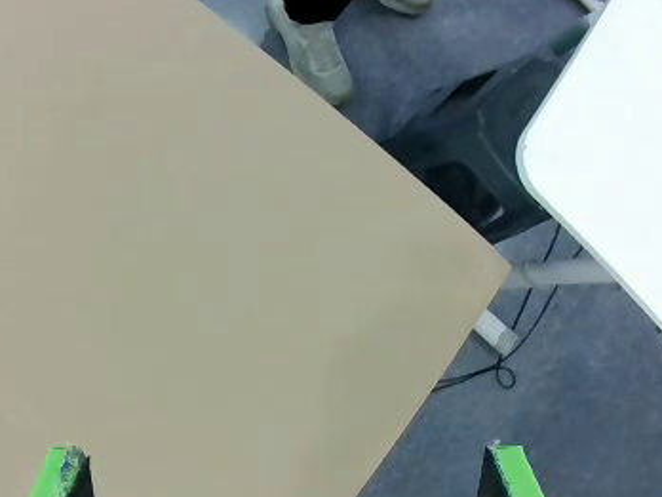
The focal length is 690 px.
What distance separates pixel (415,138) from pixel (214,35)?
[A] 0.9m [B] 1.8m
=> A
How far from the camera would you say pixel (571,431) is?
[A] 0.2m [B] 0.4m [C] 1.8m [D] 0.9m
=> C
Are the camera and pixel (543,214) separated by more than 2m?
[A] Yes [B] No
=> B
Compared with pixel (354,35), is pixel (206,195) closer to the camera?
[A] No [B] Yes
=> B
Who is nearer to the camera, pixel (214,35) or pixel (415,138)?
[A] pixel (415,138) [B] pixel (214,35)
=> B
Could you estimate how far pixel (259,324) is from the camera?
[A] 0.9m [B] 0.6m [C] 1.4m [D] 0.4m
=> B
